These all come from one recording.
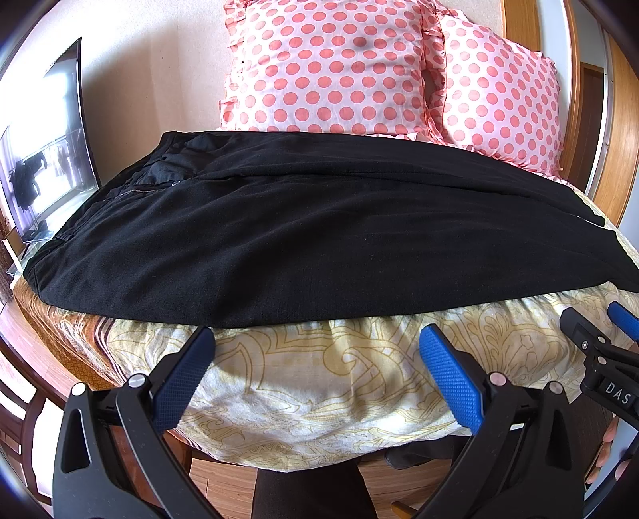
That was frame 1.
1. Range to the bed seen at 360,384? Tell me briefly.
About 9.8 cm.
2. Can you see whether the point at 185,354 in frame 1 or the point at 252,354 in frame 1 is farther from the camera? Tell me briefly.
That's the point at 252,354 in frame 1.
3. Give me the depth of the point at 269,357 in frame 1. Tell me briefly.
Depth: 10.5 cm.
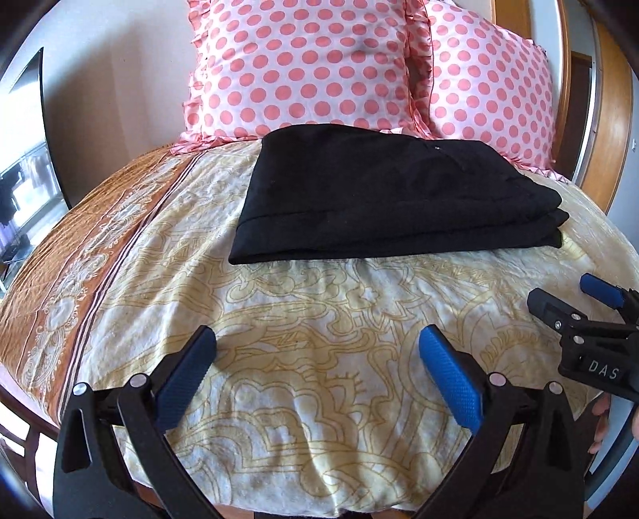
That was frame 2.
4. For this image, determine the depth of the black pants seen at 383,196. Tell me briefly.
Close to 17.9 cm.
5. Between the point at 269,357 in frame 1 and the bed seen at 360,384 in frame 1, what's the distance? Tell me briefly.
I get 4.3 cm.
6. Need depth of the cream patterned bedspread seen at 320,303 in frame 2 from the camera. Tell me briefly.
It's 13.8 cm away.
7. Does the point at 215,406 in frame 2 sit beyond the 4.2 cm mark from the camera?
Yes
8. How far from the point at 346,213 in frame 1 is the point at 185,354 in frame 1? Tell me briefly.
Just about 14.7 cm.
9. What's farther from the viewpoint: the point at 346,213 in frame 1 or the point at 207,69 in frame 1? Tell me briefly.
The point at 207,69 in frame 1, I'd say.
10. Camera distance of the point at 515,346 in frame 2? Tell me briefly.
Looks like 10.2 cm.
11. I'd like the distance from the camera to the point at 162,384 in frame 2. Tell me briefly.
Estimated at 6.2 cm.
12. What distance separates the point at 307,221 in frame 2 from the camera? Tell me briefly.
Roughly 15.8 cm.
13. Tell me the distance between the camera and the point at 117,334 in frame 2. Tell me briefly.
11.1 cm or so.
